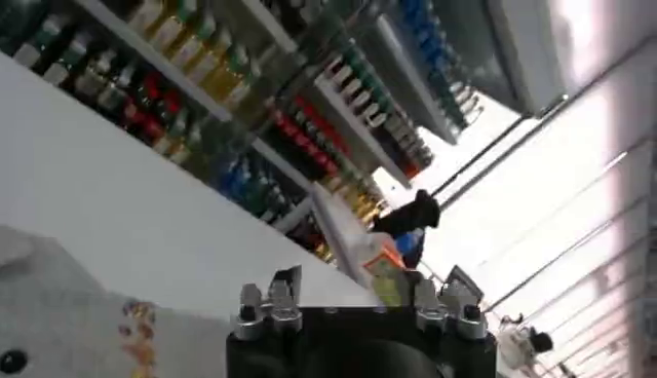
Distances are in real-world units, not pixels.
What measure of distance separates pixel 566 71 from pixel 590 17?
1.124 feet

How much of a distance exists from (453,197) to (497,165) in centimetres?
42.9

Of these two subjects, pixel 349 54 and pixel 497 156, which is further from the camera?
pixel 497 156

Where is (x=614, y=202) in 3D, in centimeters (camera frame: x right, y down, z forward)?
(278.7, 9.1, 328.5)

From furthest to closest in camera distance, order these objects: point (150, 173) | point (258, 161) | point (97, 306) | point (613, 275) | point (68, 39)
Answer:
point (613, 275) → point (258, 161) → point (68, 39) → point (150, 173) → point (97, 306)

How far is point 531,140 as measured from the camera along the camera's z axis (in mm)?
2692

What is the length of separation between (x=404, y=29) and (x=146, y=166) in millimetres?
1305

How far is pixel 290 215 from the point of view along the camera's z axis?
1.444m

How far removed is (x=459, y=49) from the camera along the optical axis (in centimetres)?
182.6

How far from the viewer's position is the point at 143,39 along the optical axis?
1.057 m

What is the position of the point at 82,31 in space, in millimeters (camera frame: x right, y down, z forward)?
(-814, -535, 1108)

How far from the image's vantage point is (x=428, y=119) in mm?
1807

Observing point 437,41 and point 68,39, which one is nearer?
point 68,39

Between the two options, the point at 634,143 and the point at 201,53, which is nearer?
the point at 201,53

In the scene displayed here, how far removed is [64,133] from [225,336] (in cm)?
29.6

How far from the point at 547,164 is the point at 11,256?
3340 mm

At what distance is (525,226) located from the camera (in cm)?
318.5

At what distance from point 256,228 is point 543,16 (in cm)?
154.6

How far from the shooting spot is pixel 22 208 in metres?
0.282

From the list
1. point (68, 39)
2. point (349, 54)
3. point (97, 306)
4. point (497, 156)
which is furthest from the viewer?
point (497, 156)

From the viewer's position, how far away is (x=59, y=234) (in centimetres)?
29.1

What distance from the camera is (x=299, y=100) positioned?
1400 mm

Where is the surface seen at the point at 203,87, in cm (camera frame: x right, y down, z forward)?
(-45.1, -38.0, 121.3)
